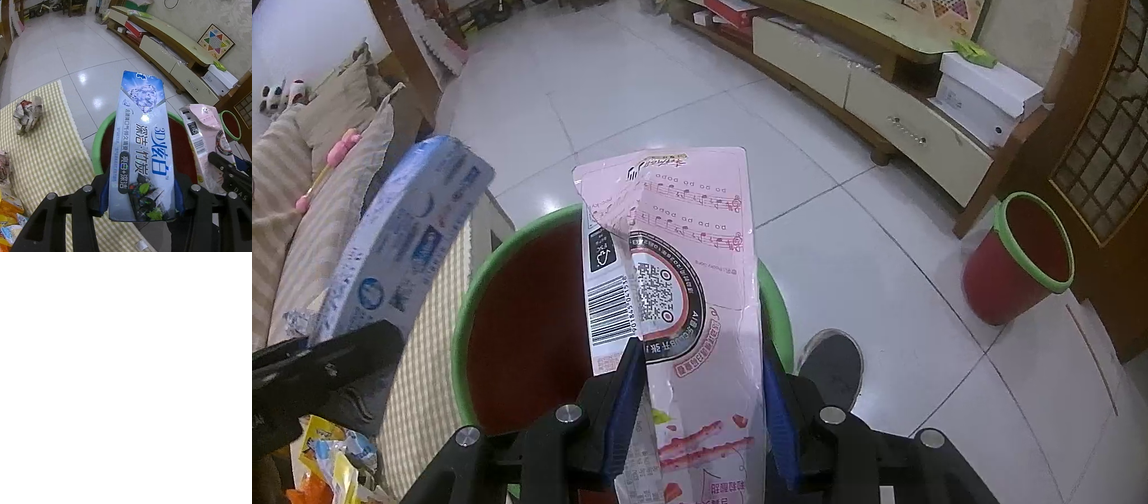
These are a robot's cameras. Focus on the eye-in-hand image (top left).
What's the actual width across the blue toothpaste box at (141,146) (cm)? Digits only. 4.4
